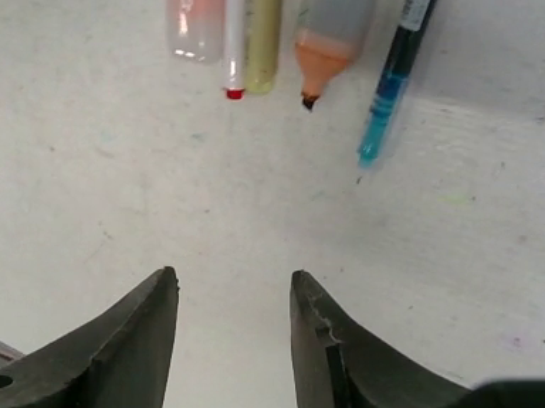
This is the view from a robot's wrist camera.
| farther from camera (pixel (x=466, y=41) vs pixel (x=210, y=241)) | pixel (x=210, y=241) |
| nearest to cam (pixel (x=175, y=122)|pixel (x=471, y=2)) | pixel (x=471, y=2) |
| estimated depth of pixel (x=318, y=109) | 22.3cm |
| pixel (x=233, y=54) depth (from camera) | 21.6cm |
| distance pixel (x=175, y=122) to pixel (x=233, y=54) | 5.4cm |
